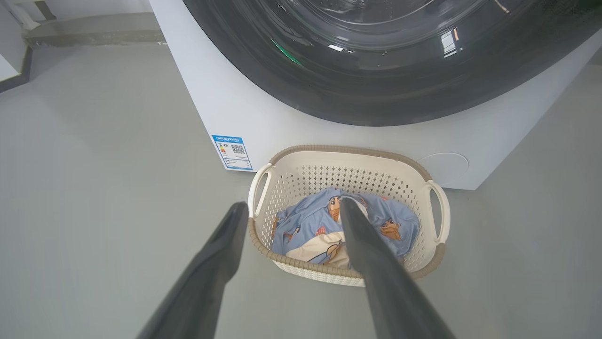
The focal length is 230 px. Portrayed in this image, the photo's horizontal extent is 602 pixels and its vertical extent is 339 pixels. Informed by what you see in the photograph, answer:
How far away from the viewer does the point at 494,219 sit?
1.532ft

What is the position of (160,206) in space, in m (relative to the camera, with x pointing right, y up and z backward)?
(-0.318, -0.096, -0.528)

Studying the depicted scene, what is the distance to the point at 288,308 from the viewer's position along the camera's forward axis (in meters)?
0.390

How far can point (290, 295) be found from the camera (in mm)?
402

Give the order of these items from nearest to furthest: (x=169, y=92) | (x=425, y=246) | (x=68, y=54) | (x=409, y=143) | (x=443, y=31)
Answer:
(x=443, y=31)
(x=425, y=246)
(x=409, y=143)
(x=169, y=92)
(x=68, y=54)

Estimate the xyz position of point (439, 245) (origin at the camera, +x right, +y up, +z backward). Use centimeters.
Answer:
(18.7, -10.8, -30.8)

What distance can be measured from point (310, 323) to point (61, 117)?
39.89 inches

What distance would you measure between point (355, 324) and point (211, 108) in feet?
1.434

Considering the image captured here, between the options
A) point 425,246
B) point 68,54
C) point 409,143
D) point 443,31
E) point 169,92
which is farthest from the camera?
point 68,54

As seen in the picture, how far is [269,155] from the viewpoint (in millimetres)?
494

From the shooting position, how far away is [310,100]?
33.4 cm

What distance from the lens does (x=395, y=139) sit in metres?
0.413

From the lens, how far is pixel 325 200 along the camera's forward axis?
0.431 meters

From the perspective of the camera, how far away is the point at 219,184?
21.97 inches

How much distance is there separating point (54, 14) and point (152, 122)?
97.3 cm

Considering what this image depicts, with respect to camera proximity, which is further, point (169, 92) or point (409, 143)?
point (169, 92)

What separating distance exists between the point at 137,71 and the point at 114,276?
0.847 m

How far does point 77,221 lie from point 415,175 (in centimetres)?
72.1

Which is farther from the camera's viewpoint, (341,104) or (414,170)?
(414,170)

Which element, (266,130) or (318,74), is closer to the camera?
(318,74)

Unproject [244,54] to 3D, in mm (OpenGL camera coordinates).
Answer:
(-71, 143, -300)

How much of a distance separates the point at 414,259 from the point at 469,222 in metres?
0.199

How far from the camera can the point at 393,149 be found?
43.2 centimetres
